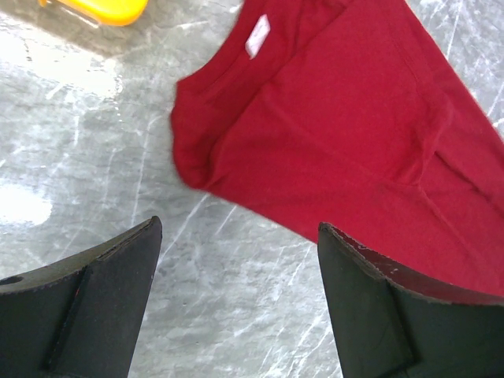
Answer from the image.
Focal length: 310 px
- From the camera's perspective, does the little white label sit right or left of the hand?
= right
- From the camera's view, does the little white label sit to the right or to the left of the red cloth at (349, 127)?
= left
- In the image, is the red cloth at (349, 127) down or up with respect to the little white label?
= down
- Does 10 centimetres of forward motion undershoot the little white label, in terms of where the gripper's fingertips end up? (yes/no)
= yes
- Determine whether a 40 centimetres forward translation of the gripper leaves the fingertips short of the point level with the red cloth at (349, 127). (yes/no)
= no
